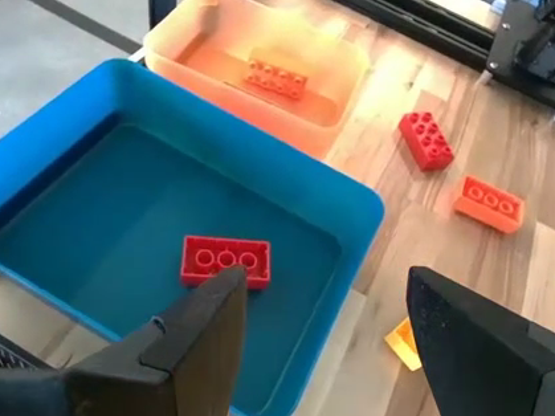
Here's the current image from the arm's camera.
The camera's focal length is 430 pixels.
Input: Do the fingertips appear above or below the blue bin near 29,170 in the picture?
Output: Below.
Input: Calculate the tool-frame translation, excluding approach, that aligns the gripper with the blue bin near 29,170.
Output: 21.1 centimeters left, 2.4 centimeters down.
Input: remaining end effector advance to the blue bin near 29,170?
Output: 21.6 centimeters.
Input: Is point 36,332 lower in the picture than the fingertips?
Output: Yes.
